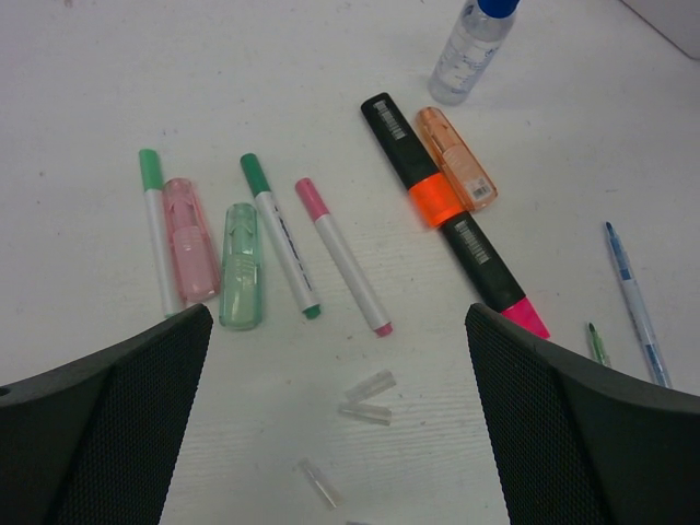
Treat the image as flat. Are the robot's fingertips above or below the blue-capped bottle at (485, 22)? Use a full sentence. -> In the image, the robot's fingertips are below the blue-capped bottle at (485, 22).
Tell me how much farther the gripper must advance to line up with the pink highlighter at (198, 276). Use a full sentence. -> The pink highlighter at (198, 276) lies ahead of the gripper tips, along the gripper axis, by 10.1 centimeters.
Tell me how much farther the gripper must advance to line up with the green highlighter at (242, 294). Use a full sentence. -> The green highlighter at (242, 294) lies ahead of the gripper tips, along the gripper axis, by 9.2 centimeters.
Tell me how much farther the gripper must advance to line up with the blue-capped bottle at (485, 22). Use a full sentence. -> The blue-capped bottle at (485, 22) lies ahead of the gripper tips, along the gripper axis, by 18.4 centimeters.
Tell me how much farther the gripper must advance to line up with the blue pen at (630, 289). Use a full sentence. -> The blue pen at (630, 289) lies ahead of the gripper tips, along the gripper axis, by 11.2 centimeters.
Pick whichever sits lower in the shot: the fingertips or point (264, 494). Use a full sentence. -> In the shot, point (264, 494) appears lower than the fingertips.
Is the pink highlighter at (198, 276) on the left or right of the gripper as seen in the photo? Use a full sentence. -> In the photo, the pink highlighter at (198, 276) is found to the left of the gripper.
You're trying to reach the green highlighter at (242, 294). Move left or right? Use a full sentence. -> From the hand's current position, the green highlighter at (242, 294) is to the left.
